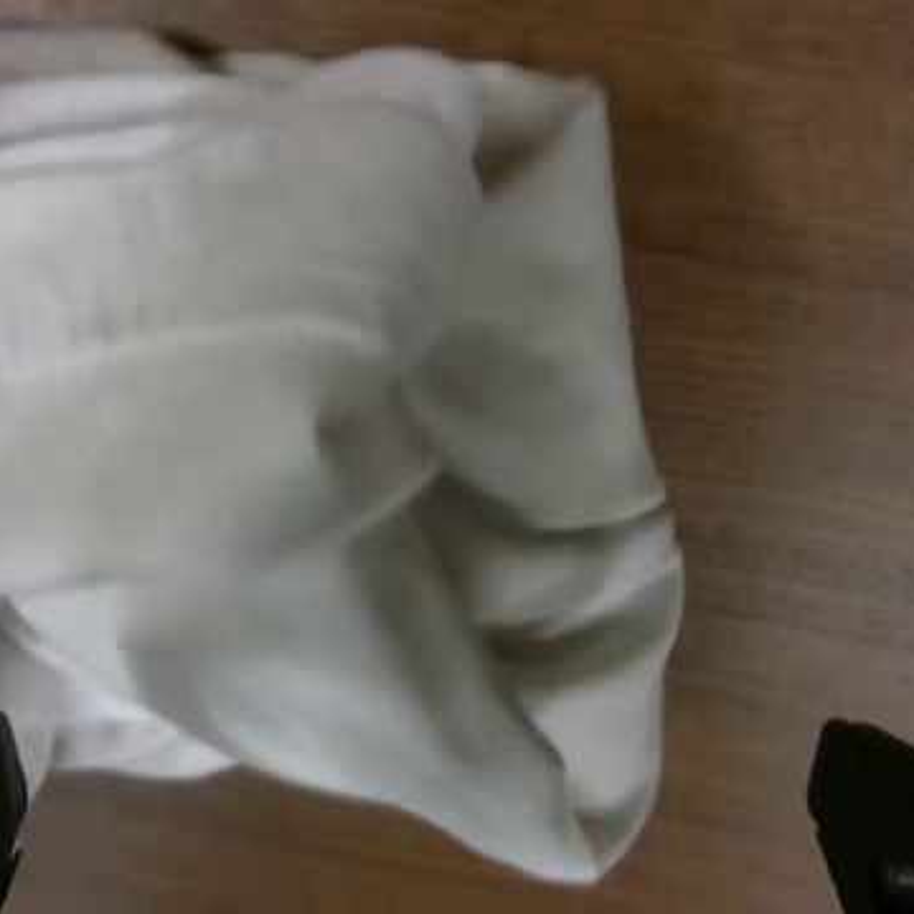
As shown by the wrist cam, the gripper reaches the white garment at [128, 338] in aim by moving up.
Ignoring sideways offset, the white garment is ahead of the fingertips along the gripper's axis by five centimetres.
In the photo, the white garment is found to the left of the gripper.
